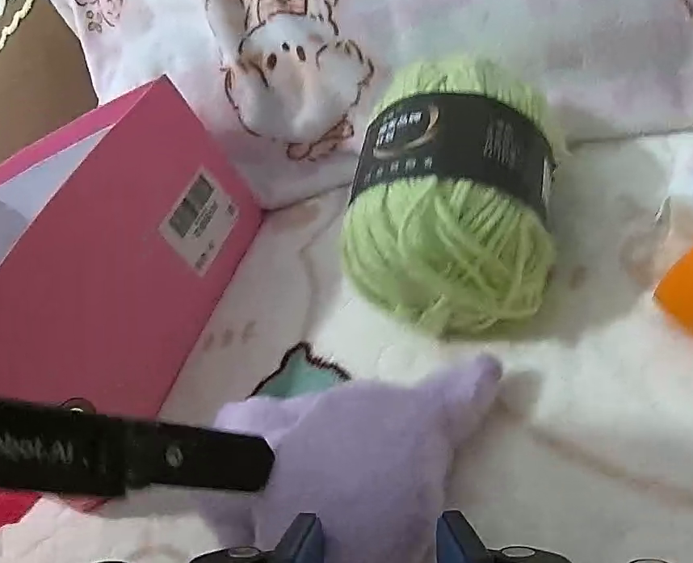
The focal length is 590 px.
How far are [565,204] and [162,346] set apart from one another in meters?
0.202

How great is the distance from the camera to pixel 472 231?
7.23 inches

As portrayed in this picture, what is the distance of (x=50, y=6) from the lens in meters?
0.462

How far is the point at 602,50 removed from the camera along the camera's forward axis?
0.785ft

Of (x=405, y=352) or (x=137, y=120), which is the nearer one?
(x=405, y=352)

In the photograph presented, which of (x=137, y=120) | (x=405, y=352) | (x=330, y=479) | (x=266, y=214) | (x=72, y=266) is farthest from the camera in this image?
(x=266, y=214)

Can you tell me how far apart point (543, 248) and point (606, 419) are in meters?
0.060

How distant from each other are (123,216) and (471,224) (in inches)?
6.74

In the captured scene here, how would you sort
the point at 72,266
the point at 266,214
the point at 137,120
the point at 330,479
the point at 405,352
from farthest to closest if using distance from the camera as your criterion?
the point at 266,214, the point at 137,120, the point at 72,266, the point at 405,352, the point at 330,479

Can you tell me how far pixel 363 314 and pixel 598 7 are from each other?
0.173 m

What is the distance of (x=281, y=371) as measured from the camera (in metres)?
0.258

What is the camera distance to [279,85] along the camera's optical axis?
12.69 inches

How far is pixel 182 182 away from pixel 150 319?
0.074 m

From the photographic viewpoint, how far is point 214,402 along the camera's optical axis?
26.9 centimetres

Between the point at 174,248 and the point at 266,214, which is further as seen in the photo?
the point at 266,214

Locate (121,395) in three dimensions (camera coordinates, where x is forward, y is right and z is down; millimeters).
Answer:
(268, -107, 51)

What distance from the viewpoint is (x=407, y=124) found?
0.687 feet

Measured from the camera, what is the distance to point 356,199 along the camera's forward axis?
0.686 feet

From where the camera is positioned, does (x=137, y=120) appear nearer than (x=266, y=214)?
Yes

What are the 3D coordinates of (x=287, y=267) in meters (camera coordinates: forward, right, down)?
(0.307, -0.030, -0.007)

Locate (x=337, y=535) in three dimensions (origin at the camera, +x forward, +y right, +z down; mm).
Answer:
(149, -3, 66)

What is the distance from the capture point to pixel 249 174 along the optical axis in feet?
1.156

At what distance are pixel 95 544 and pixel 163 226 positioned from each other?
0.517 ft
